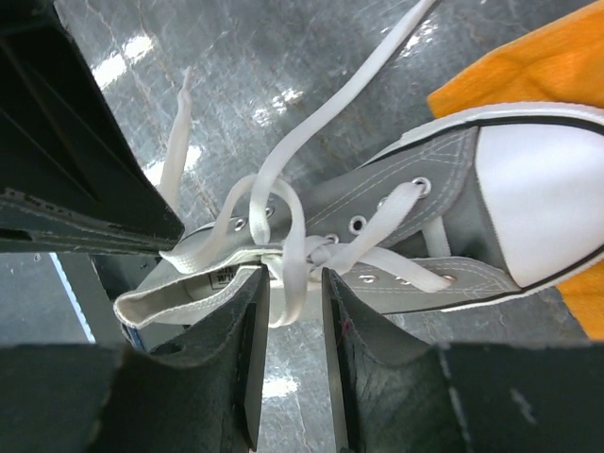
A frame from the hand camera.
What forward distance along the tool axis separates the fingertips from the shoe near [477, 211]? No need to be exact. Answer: 2 centimeters
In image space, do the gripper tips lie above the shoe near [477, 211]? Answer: no
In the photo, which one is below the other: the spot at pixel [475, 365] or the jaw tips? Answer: the spot at pixel [475, 365]
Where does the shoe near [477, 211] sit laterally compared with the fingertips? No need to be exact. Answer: right by 7 centimeters
